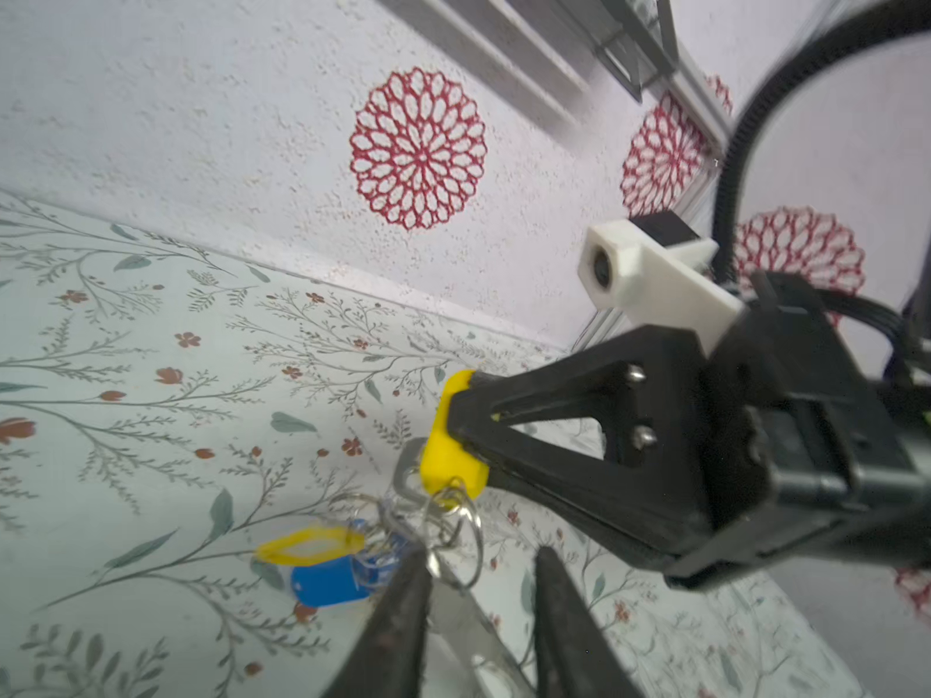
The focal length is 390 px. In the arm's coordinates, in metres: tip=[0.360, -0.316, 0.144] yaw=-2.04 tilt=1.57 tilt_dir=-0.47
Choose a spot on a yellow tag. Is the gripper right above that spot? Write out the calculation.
Yellow tag: at (313, 546)
Where the gripper would land: below the picture
Error right in the picture: about -0.024 m
Error up in the picture: about 0.092 m
Picture right, in the arm's axes = (cos(yaw), sin(yaw)) = (cos(-2.04), sin(-2.04)) = (-0.452, -0.892)
Picture up, in the arm's axes = (-sin(yaw), cos(yaw)) = (0.892, -0.452)
Move = error right * picture right + error up * picture up = -0.024 * (-0.452, -0.892) + 0.092 * (0.892, -0.452) = (0.093, -0.020) m
New position = tip + move = (0.360, -0.316) + (0.093, -0.020) = (0.453, -0.336) m
Distance to move = sqrt(0.093^2 + (-0.020)^2) = 0.095 m
Lined up (within 0.02 m)? 0.095 >= 0.02, so no
